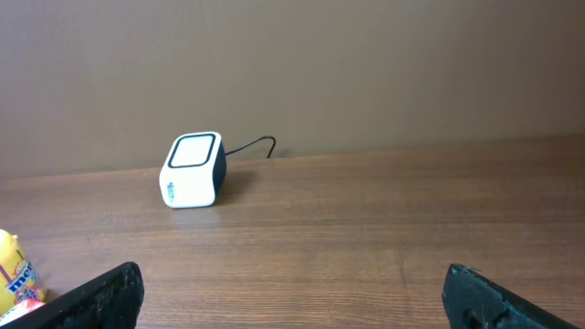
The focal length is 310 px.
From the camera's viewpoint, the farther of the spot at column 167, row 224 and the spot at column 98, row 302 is the spot at column 167, row 224.
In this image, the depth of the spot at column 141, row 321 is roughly 12 inches.
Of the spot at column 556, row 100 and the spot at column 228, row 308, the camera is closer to the spot at column 228, row 308.
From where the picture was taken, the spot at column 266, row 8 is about 21 inches away.
